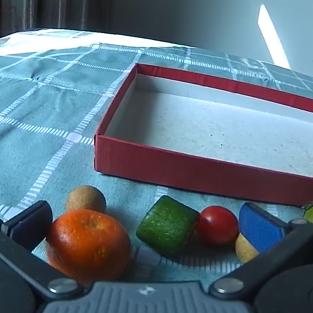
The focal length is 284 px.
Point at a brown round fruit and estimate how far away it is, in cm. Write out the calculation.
Location: (86, 198)
Edge pixels: (67, 197), (105, 199)
Apparent size = sqrt((105 - 67)^2 + (199 - 197)^2) = 38 px
True size: about 2.3 cm
Depth = focal length * true size / apparent size = 284 * 2.3 / 38 = 17.2 cm
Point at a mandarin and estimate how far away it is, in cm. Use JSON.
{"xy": [89, 243], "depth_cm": 12.0}
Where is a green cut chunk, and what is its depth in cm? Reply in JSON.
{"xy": [167, 230], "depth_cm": 14.9}
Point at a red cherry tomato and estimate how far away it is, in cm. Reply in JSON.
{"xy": [216, 225], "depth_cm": 16.2}
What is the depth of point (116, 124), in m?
0.270
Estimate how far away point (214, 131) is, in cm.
29.3
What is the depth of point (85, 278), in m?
0.117
